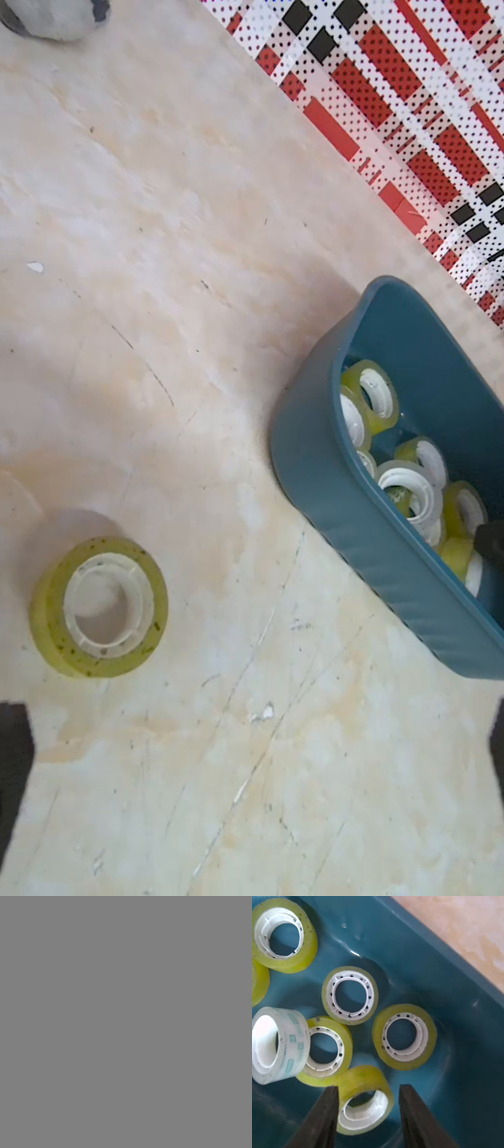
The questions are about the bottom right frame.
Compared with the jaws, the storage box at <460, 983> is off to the right.
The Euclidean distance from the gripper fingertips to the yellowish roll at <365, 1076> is 2 cm.
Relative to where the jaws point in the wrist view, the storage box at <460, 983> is 6 cm up.
